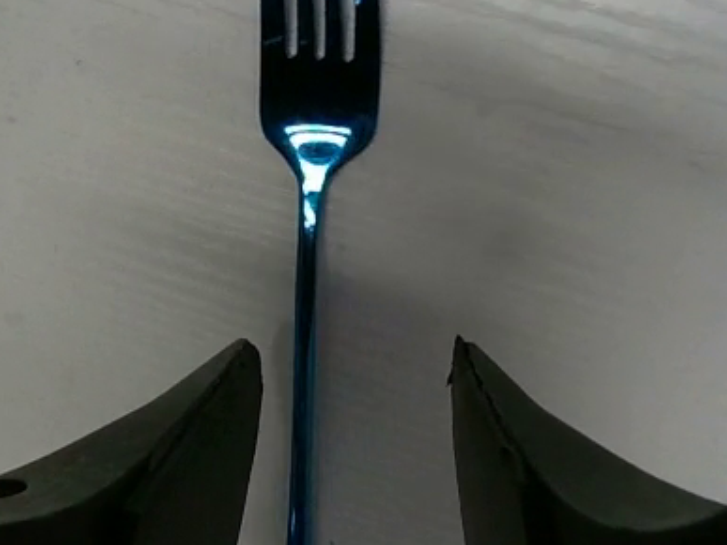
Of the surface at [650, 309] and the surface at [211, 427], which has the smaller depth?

surface at [211, 427]

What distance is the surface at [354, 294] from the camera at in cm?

16.1

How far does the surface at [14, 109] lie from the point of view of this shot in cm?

15.7

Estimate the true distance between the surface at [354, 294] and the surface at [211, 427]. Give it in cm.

6.1

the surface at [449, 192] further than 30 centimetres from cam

no

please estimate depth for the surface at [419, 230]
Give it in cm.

15.5

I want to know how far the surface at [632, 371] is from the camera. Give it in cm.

15.9

